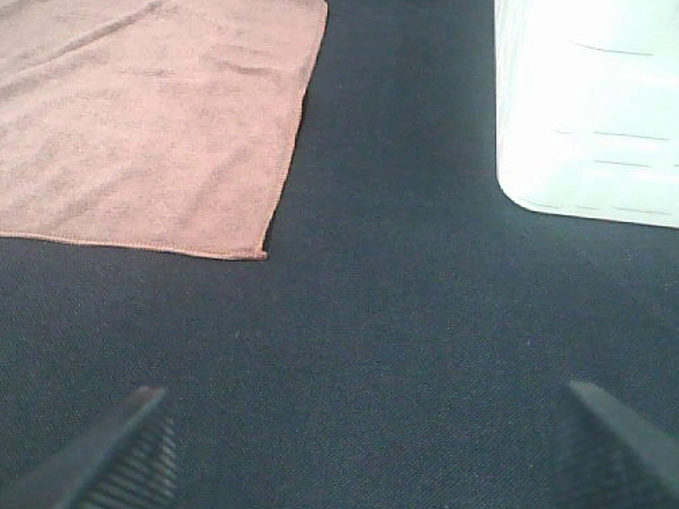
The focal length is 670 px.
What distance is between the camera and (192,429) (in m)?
0.330

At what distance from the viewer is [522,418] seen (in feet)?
1.099

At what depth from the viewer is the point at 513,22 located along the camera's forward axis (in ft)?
1.387

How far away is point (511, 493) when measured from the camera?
0.312m

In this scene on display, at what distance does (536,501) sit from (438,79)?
315 mm

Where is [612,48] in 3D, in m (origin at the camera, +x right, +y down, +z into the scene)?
(0.127, -0.096, 0.315)

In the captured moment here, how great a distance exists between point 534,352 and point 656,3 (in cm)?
17.7

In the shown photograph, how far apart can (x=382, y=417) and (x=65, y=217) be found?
0.224 meters

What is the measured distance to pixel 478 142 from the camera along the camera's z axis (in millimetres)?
464

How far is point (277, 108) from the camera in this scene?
0.479 metres

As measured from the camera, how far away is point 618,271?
39.4 centimetres

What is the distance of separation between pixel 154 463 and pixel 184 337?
0.855 feet

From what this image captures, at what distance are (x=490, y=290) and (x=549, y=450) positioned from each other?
9.6 cm

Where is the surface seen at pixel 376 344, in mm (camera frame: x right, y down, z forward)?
(20, 48, 361)

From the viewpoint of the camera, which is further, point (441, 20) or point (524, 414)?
point (441, 20)

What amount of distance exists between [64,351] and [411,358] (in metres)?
0.180

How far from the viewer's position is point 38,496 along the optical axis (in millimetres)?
83

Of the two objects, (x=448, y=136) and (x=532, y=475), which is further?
(x=448, y=136)

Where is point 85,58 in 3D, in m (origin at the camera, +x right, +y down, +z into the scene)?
(-0.184, -0.142, 0.502)

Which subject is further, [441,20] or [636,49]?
[441,20]

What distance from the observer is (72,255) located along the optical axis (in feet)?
1.300
